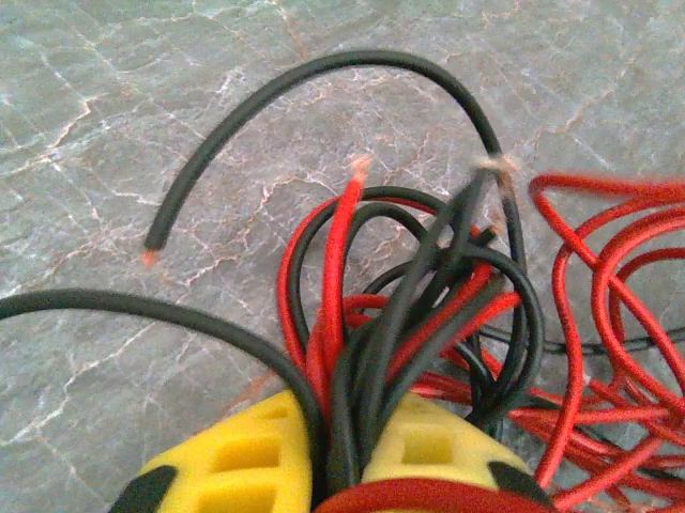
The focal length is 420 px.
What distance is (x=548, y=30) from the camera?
222 mm

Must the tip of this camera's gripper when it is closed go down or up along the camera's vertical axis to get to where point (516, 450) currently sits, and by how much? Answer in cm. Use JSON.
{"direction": "down", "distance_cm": 1.9}

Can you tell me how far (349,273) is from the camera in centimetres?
12.5

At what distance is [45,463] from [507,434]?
11.3 centimetres

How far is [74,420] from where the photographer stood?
0.090m

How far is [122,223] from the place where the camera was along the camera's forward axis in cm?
11.2

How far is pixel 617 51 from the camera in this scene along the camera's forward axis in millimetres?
234

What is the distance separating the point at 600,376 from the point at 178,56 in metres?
0.175

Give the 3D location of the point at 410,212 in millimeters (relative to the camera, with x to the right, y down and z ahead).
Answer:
(24, -15, 141)

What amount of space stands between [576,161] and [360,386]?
0.160 m

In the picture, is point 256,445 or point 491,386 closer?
point 256,445

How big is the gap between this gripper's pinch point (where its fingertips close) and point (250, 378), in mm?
25

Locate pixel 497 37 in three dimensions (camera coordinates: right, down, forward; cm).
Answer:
(7.8, -10.8, 20.4)

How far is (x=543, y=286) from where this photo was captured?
14.4 cm

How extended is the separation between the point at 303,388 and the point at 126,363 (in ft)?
0.154

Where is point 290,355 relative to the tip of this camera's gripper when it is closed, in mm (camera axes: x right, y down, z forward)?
(-13, -9, 15)

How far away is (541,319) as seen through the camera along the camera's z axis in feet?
0.287

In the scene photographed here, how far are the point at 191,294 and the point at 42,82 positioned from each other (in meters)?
0.080

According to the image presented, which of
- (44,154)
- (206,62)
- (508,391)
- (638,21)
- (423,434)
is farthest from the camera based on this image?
(638,21)

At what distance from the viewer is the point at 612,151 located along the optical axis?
7.51 inches

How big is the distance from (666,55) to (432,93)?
18.3cm

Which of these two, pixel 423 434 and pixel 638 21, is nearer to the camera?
pixel 423 434

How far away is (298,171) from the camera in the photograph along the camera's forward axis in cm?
13.5

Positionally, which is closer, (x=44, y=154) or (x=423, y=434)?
(x=423, y=434)

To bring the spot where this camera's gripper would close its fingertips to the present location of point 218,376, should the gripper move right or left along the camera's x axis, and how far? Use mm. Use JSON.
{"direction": "left", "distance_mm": 30}

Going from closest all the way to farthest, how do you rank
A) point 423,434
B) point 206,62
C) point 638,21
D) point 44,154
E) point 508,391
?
point 423,434 < point 508,391 < point 44,154 < point 206,62 < point 638,21

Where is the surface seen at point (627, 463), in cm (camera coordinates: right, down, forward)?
(6.7, 4.8, 9.6)
